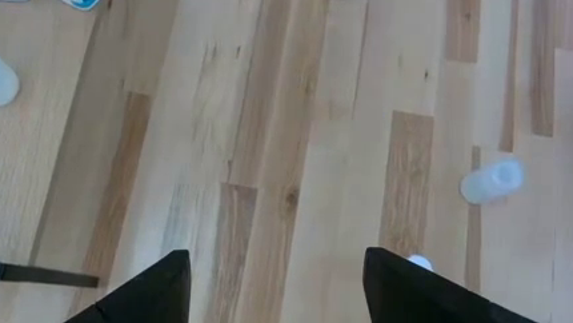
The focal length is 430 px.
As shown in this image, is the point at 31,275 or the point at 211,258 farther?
the point at 211,258

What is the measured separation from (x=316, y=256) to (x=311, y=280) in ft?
0.082

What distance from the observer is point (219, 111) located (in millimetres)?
479

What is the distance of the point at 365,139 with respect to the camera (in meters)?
0.487

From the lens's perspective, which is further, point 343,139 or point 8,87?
point 343,139

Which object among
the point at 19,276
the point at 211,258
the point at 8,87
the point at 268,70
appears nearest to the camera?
the point at 19,276

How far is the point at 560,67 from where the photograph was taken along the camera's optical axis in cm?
54.0

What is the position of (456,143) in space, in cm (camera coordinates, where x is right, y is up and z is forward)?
(18.3, 1.8, 49.8)

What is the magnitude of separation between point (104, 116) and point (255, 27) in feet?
0.661

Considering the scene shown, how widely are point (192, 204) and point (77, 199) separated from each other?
0.122 meters

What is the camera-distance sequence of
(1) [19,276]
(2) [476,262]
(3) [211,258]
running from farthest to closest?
(2) [476,262], (3) [211,258], (1) [19,276]

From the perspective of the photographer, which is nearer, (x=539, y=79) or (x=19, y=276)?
(x=19, y=276)

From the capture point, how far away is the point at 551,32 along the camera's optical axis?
21.81 inches

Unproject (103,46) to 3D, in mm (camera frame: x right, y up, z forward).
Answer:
(-212, 133, 488)

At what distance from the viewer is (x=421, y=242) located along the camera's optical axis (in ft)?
1.507

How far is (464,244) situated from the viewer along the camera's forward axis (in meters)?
0.464

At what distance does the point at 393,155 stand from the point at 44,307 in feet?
1.298

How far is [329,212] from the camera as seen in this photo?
458 mm

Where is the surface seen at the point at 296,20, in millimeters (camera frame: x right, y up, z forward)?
(9, 164, 524)

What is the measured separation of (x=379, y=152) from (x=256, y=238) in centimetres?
16.3

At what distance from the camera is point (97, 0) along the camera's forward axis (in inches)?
13.12

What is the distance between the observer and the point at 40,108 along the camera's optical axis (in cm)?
30.5
